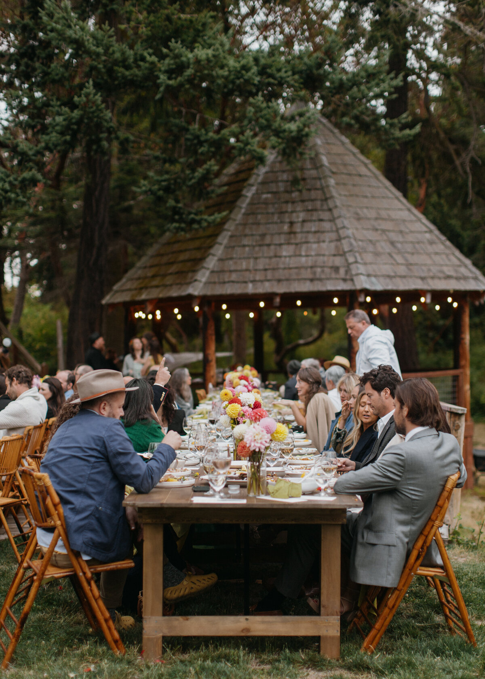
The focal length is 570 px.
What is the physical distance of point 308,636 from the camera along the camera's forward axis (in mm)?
3750

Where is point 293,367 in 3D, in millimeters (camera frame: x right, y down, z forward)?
(796, 434, 8961)

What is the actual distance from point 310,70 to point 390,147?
91.5 inches

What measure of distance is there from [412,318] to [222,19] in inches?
337

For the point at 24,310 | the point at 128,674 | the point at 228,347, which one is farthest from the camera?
the point at 228,347

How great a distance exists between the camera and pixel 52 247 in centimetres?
1464

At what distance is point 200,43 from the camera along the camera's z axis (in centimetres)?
962

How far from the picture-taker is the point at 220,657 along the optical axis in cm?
348

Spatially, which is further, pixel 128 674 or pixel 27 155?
pixel 27 155

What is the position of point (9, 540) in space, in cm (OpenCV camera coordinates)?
(-224, 194, 550)

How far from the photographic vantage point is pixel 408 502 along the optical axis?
3453mm

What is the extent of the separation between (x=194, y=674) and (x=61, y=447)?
1.53 metres

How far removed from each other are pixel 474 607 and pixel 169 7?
9.61m

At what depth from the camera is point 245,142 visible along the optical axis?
985 centimetres

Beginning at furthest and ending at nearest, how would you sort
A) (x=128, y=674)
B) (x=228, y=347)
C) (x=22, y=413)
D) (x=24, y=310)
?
(x=228, y=347)
(x=24, y=310)
(x=22, y=413)
(x=128, y=674)

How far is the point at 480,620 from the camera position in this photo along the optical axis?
425 cm

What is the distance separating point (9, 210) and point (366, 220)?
6.86 metres

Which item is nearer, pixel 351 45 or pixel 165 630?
pixel 165 630

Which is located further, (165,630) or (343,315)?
(343,315)

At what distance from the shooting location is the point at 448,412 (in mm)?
6582

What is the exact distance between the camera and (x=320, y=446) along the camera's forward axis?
5.71m

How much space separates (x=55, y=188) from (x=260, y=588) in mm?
10231

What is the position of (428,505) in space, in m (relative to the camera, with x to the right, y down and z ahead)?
(1.13, 1.01, 3.47)
